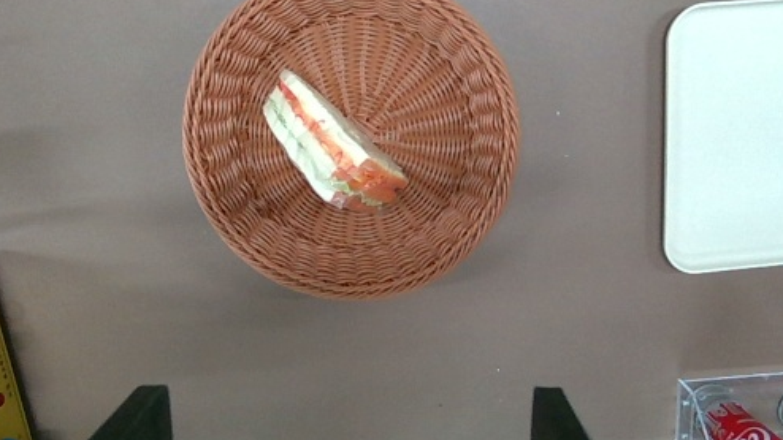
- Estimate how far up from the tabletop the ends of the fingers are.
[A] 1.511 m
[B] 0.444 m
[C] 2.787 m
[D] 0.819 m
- B
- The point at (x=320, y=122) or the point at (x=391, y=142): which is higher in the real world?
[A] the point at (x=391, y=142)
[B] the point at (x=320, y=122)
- B
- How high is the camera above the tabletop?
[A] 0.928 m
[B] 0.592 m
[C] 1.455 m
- B
